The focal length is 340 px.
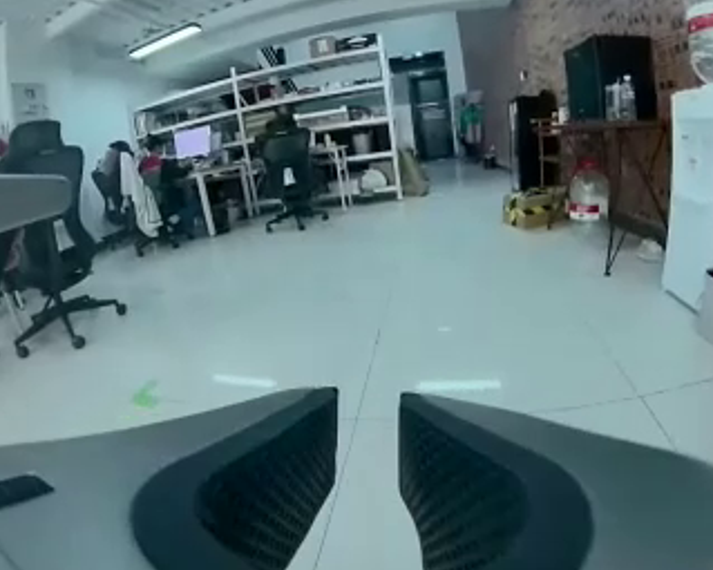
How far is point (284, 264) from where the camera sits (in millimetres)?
2410

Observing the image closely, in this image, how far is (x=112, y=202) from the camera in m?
3.779

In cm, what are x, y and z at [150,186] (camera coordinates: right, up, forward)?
(-212.0, 93.9, 309.3)

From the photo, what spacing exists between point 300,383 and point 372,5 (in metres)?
4.676

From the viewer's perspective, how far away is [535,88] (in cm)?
326.1

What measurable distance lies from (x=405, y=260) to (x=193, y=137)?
3.441 meters

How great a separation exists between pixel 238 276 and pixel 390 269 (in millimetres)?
1064

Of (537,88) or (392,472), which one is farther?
(537,88)

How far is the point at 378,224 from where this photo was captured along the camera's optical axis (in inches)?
122.40

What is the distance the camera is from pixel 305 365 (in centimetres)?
126.2

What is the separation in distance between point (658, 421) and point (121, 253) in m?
4.583

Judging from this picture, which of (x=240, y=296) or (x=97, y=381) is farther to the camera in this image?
(x=240, y=296)

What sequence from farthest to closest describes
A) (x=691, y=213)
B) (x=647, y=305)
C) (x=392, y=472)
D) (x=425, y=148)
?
(x=425, y=148), (x=647, y=305), (x=691, y=213), (x=392, y=472)

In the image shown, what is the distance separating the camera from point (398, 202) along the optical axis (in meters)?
4.079

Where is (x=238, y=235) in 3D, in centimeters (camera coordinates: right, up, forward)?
(-127.7, 50.5, 352.8)

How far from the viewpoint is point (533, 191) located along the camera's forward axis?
239.4cm

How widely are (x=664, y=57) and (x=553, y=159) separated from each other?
4.575 feet

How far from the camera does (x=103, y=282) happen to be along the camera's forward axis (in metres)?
2.573

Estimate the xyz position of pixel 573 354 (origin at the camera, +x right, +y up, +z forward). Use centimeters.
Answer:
(72.3, -25.6, 102.8)

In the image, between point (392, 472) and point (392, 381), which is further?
point (392, 381)

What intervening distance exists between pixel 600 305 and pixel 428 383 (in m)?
0.843

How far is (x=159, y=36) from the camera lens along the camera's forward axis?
3.235 meters

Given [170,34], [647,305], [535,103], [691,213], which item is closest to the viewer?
[691,213]
